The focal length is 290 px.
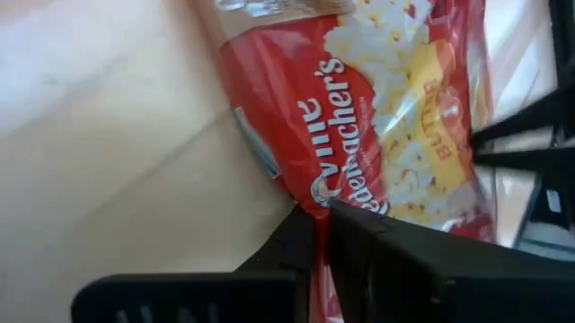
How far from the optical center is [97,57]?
81mm

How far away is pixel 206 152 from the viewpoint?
10.3 cm

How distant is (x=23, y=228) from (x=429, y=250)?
0.093 meters

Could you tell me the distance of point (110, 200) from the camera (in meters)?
0.084

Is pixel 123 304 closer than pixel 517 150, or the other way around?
pixel 123 304

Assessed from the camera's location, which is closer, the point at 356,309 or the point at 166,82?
the point at 356,309

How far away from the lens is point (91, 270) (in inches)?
3.18

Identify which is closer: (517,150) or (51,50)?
(51,50)

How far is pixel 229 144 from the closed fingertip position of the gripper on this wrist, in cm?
4.3

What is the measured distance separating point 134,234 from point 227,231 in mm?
33

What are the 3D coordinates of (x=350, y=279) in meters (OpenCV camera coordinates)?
(0.014, 0.026, 0.065)

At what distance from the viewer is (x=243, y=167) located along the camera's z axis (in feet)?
0.375

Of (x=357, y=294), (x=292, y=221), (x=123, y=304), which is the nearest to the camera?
(x=123, y=304)

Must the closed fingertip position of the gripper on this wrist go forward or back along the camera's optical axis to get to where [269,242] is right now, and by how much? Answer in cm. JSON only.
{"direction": "back", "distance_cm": 3.8}

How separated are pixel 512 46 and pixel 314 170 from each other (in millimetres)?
305

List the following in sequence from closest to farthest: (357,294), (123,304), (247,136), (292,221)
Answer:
(123,304) < (357,294) < (292,221) < (247,136)

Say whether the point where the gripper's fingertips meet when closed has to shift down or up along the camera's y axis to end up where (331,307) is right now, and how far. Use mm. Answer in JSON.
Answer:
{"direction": "down", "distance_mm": 30}

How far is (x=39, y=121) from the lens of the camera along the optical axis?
0.073 meters

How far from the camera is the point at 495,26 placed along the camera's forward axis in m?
0.256

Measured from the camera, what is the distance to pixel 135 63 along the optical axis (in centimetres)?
8.7

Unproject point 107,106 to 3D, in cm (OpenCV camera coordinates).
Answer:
(-5.2, -1.7, 8.3)

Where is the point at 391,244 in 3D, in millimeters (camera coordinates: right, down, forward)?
(20, 15, 56)

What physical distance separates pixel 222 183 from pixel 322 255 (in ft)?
0.146

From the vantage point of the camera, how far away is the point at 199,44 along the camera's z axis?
0.331ft

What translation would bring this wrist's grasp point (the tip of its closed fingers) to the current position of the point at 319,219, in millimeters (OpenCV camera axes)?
(-1, -2, -19)

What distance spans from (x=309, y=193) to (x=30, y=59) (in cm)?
8.5
